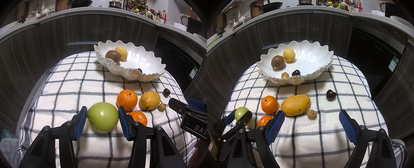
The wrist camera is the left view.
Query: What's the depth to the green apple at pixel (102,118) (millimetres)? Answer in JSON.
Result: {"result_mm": 94}
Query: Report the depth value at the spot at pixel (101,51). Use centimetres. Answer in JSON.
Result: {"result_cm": 30}
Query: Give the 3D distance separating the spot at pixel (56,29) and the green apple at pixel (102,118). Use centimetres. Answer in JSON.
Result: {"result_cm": 95}
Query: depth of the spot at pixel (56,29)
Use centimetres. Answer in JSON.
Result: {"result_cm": 56}
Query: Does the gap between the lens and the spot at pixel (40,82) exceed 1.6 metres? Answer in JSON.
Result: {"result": false}
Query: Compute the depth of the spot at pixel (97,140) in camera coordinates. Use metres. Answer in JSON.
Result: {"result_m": 0.12}
